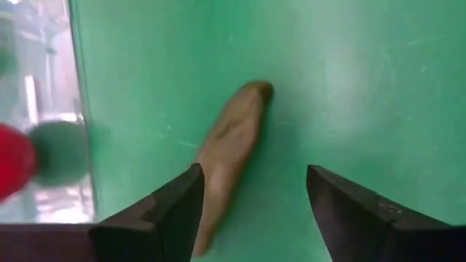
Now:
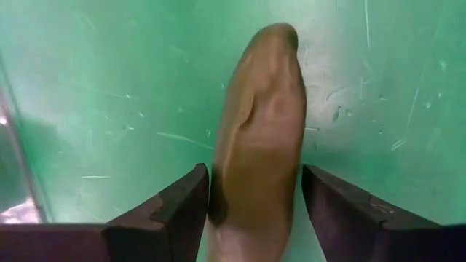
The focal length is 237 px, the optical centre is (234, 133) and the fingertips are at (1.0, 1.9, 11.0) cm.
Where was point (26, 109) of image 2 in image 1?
[95, 117]
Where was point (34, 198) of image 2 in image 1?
[93, 186]
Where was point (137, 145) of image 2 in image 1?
[163, 149]
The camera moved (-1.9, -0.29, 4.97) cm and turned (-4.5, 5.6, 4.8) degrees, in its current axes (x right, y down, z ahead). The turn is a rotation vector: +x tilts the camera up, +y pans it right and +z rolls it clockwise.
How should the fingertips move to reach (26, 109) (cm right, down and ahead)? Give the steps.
Same point in image 1: (95, 117)
Lens distortion: small
With the camera's turn undone = (95, 117) rotated by (4.5, -5.6, -4.8) degrees = (59, 110)
Disparity in x = 59 − 26 = 33 px
Pixels from centre = 59 − 234 = -175 px
Depth = (focal length × move right − pixels from centre × move ahead) ÷ disparity = (237 × (-1.9) − (-175) × 4.97) ÷ 33 = (-450.3 − (-869.75)) ÷ 33 = 419.45 ÷ 33 = 12.7 cm
Right of the camera ≈ -11.3 cm
Down from the camera ≈ -1.3 cm
Offset = (right, down, depth) − fingertips = (-11.3, -1.3, 12.7) − (1.0, 1.9, 11.0) = (-12.3, -3.2, 1.7) cm
If I closed now, would that point be between the fingertips? no
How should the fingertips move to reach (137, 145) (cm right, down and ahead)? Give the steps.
Same point in image 1: (163, 149)
Lens distortion: small
With the camera's turn undone = (163, 149) rotated by (4.5, -5.6, -4.8) degrees = (138, 138)
Disparity in y = 138 − 145 = -7 px, too small to triangulate
Depth by eye ≈ 12.1 cm
Right of the camera = (x − centre x) × depth ÷ focal length = (137 − 234) × 12.1 ÷ 237 = -5.0 cm
Down from the camera = (y − centre y) × depth ÷ focal length = (145 − 133) × 12.1 ÷ 237 = 0.6 cm
Offset = (right, down, depth) − fingertips = (-5.0, 0.6, 12.1) − (1.0, 1.9, 11.0) = (-6.0, -1.3, 1.1) cm
If I closed now, would that point be between the fingertips? no
